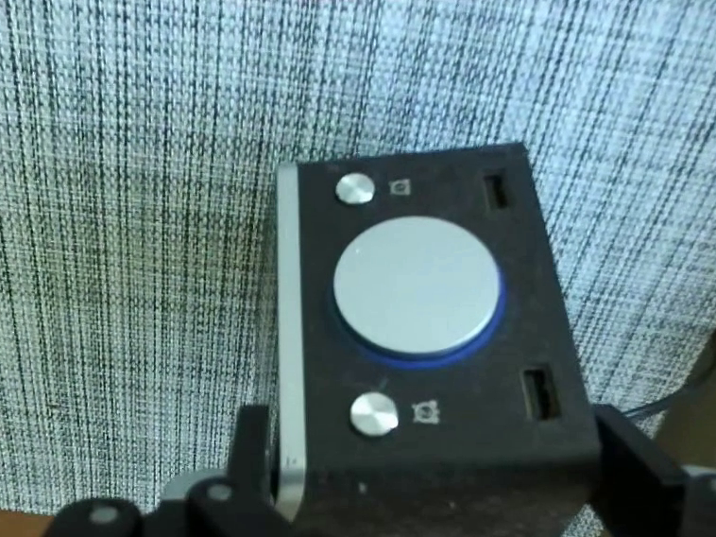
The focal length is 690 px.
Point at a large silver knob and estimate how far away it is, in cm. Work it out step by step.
Location: (417, 285)
Endpoints: (334, 276), (500, 293)
Size in the image = √((500 − 334)² + (293 − 276)²) = 167 px
Real size ≈ 3.7 cm
Distance = focal length × real size / size in the image = 690 × 3.7 / 167 = 15.3 cm
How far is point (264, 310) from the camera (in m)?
0.27
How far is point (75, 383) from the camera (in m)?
0.29
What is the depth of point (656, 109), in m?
0.22
